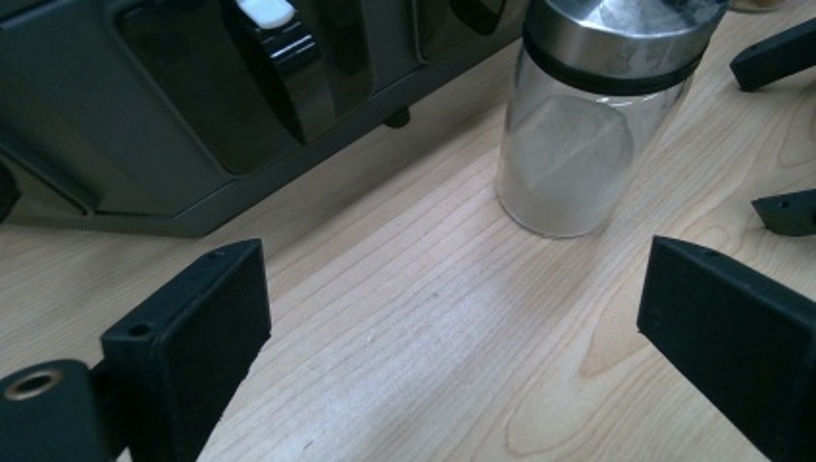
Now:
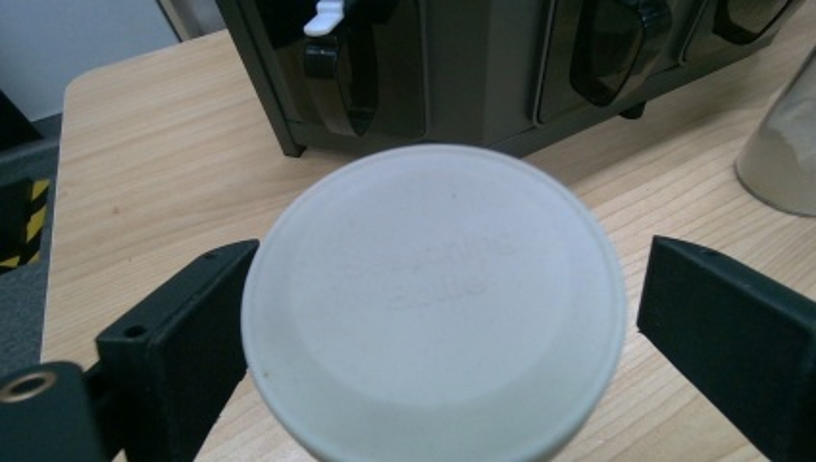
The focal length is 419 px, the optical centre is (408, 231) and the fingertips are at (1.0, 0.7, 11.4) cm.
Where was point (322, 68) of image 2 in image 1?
out of view
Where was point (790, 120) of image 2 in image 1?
[530, 131]
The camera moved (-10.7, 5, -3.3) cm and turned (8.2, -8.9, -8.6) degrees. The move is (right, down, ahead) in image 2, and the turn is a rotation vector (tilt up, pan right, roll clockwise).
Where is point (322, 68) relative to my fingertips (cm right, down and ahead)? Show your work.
Match in image 1: out of view, so can't triangulate
Depth ≈ 18.7 cm
Right of the camera = (x − centre x) × depth ÷ focal length = (322 − 408) × 18.7 ÷ 419 = -3.8 cm
Down from the camera = (y − centre y) × depth ÷ focal length = (68 − 231) × 18.7 ÷ 419 = -7.3 cm
Offset = (right, down, depth) − fingertips = (-3.8, -7.3, 18.7) − (1.0, 0.7, 11.4) = (-4.8, -8.0, 7.3) cm
Between the fingers? no
